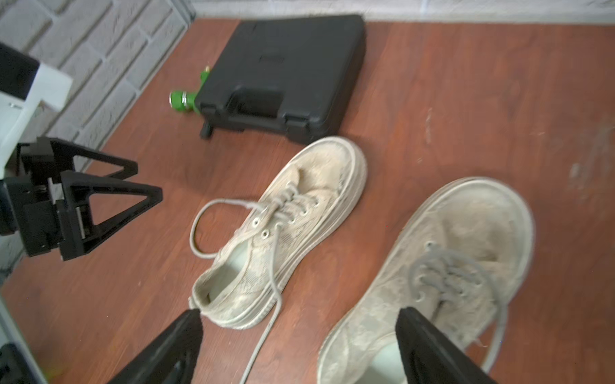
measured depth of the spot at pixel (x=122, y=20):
54.0cm
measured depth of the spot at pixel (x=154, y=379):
6.5cm
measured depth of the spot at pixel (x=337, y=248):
27.6cm
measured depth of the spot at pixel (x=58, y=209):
19.5cm
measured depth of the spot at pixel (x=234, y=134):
39.0cm
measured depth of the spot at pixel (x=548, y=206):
23.8cm
